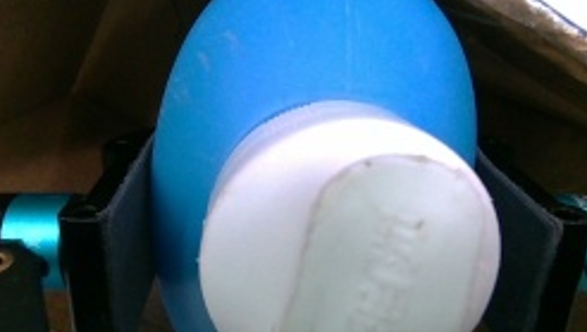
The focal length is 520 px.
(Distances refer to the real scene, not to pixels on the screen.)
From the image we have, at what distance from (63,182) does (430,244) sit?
0.13m

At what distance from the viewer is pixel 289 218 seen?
6.3 cm

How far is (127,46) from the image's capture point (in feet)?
0.79

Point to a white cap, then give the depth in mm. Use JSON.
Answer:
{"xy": [347, 263], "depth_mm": 63}

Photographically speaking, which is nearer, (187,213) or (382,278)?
(382,278)

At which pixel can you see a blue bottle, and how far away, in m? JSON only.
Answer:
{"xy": [323, 84], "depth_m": 0.076}

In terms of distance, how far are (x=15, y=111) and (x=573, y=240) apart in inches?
6.88

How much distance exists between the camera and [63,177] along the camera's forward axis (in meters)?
0.16

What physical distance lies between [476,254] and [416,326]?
1.1 centimetres

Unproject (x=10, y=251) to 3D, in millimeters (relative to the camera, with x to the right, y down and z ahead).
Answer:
(-39, 12, 69)

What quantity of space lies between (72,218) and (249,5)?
0.04 meters

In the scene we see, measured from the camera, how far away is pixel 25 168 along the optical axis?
154 mm

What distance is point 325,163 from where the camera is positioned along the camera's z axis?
6.2 centimetres

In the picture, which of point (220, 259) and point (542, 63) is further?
point (542, 63)

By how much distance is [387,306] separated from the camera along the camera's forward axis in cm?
6.5

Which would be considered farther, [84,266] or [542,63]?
[542,63]

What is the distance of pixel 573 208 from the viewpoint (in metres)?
0.08

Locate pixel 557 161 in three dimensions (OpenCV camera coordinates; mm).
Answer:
(73, -1, 148)

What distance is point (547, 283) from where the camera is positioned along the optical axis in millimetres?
81
